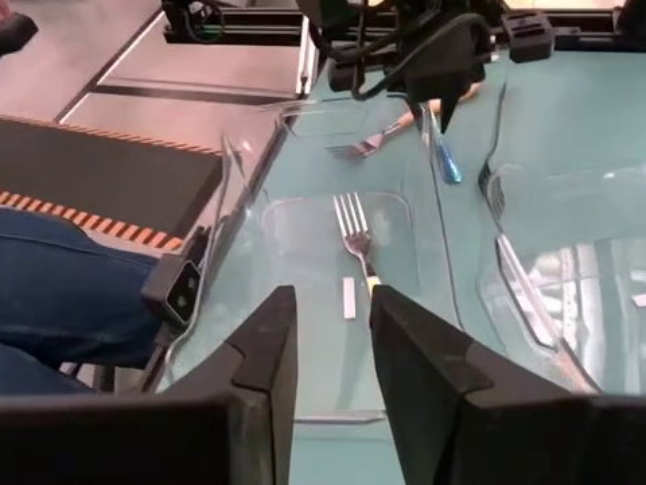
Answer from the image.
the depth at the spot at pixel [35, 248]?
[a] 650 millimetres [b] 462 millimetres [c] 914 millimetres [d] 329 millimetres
[b]
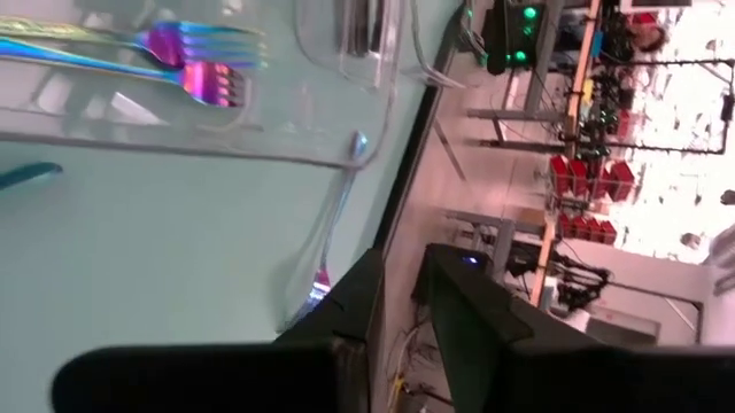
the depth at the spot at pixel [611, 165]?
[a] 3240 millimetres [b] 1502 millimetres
[a]
